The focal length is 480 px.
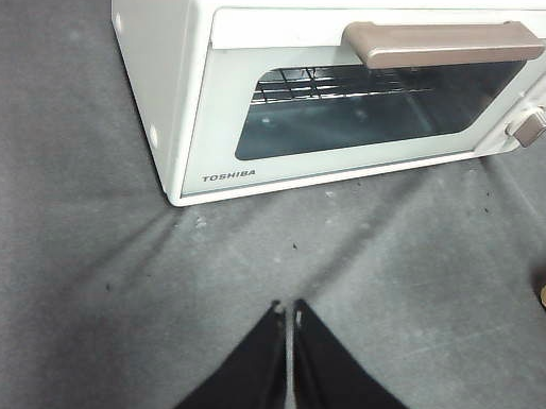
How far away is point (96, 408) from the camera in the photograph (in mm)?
297

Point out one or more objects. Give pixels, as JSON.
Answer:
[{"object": "wire rack", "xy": [314, 83]}]

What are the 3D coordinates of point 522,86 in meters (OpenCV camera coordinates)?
(0.207, -0.098, 0.394)

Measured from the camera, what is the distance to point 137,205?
1.248 ft

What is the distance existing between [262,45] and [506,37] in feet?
0.499

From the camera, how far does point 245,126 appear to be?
1.014ft

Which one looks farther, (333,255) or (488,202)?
(488,202)

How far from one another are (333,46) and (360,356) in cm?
22.3

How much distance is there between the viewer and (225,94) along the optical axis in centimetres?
27.3

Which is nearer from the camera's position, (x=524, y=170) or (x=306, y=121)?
(x=306, y=121)

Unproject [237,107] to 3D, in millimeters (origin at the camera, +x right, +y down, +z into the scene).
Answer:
(-21, -58, 287)

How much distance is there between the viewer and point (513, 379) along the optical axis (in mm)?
382

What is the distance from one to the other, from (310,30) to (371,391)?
21.0cm

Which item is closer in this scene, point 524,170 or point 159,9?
point 159,9

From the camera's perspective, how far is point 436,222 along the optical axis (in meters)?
0.452

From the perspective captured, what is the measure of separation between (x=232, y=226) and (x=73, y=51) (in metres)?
0.226

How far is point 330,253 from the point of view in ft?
1.319

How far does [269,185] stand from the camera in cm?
38.1
